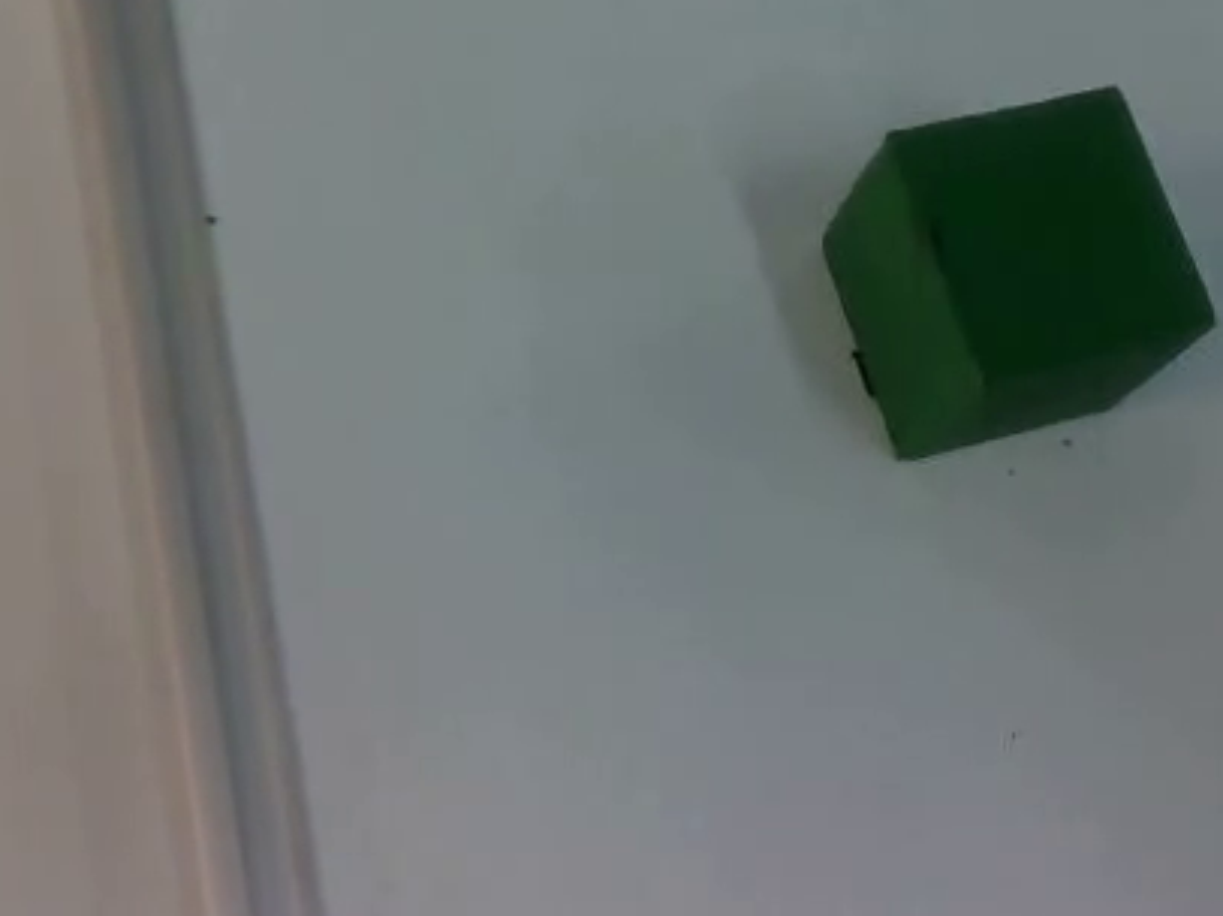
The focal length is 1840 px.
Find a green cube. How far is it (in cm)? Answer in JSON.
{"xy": [1013, 269], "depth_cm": 32.4}
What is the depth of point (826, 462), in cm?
35.9
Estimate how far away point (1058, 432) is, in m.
0.373
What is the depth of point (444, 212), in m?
0.362
